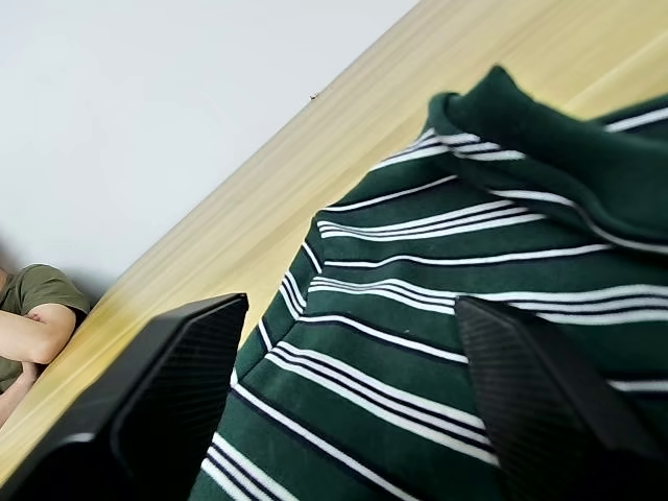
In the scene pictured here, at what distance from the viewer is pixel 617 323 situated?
80 mm

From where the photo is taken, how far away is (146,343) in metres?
0.063

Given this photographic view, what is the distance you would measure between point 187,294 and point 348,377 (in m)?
0.260

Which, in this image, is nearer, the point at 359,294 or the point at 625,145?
the point at 625,145

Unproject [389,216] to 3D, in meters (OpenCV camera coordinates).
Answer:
(0.025, -0.028, 0.159)

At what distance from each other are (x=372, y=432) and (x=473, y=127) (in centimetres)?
11.7

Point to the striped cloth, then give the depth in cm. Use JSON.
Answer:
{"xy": [418, 344], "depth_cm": 10.9}

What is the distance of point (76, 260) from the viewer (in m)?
0.790

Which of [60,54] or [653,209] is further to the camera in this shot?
[60,54]

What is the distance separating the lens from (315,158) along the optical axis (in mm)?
346

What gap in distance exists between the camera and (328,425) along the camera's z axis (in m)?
0.106

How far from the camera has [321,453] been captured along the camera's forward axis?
0.101m

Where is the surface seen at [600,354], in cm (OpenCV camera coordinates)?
(6.5, 2.1, 7.9)

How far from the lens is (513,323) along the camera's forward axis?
0.067 m

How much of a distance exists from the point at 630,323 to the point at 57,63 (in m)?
0.852

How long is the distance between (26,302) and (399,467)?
3.113ft

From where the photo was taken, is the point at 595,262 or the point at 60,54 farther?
the point at 60,54

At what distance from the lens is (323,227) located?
18.4 centimetres
